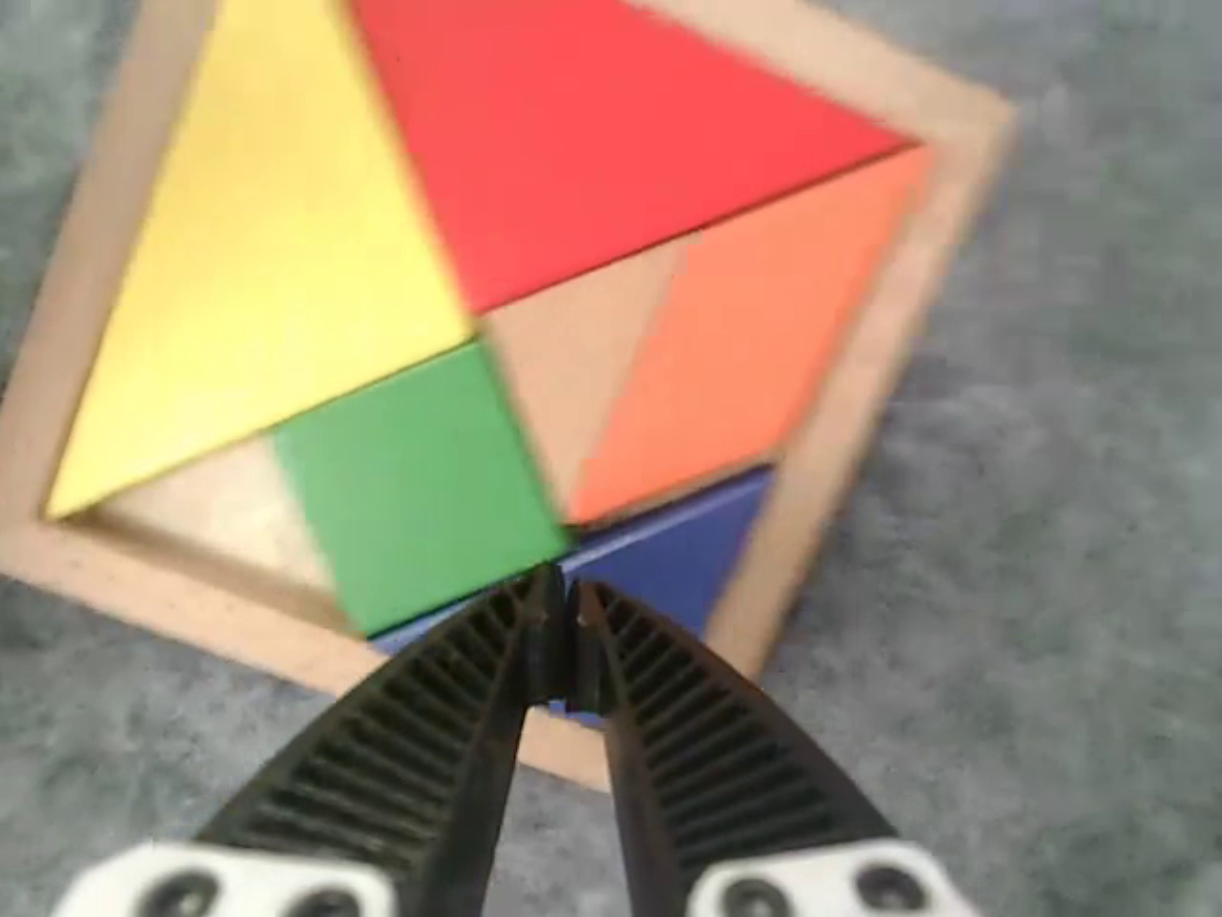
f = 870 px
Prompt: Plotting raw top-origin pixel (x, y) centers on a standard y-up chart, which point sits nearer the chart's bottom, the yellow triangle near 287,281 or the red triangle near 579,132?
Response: the red triangle

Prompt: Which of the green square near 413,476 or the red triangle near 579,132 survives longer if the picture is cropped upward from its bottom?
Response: the red triangle

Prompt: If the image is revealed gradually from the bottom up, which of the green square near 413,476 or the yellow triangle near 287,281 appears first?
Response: the green square

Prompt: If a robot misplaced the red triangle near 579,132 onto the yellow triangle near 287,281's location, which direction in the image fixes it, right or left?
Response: right

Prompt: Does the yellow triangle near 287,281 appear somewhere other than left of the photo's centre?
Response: no

